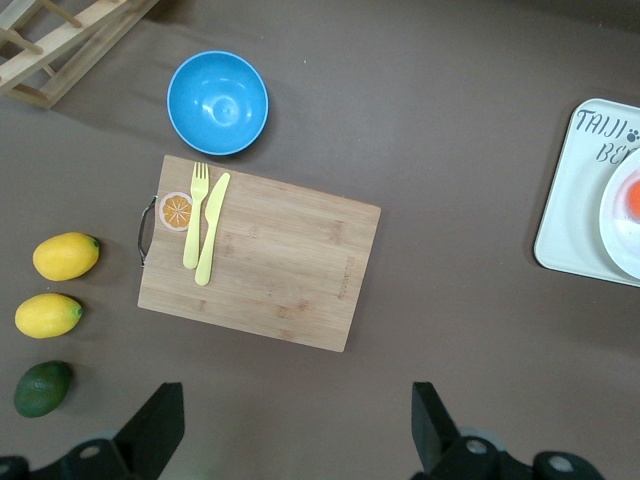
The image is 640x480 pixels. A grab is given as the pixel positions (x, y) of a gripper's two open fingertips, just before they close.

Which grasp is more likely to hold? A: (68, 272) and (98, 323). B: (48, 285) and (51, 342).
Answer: B

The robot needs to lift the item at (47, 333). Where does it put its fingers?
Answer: [[36, 288], [67, 339]]

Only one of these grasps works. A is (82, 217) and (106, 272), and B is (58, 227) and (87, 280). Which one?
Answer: B

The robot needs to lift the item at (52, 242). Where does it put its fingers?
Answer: [[60, 227], [80, 283]]

